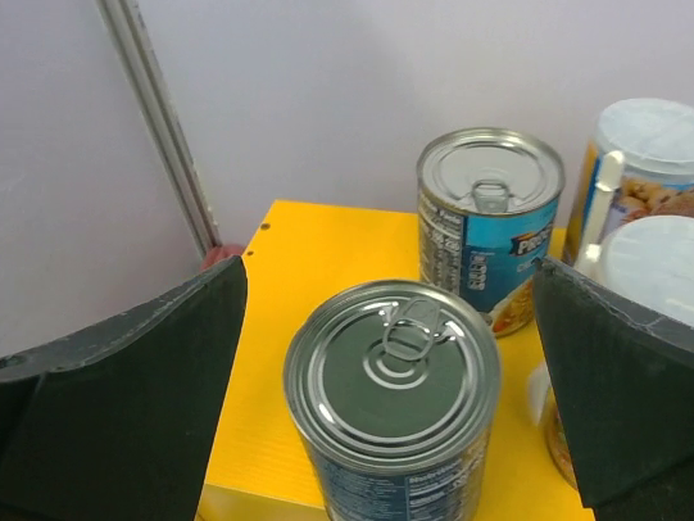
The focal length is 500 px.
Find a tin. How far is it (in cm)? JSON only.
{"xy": [391, 376], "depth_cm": 19.5}
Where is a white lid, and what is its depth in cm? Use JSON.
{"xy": [671, 139], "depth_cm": 24.9}
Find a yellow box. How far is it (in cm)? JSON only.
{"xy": [309, 252], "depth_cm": 40.3}
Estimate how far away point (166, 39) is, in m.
0.64
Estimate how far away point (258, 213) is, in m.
0.79
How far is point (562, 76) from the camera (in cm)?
44.4
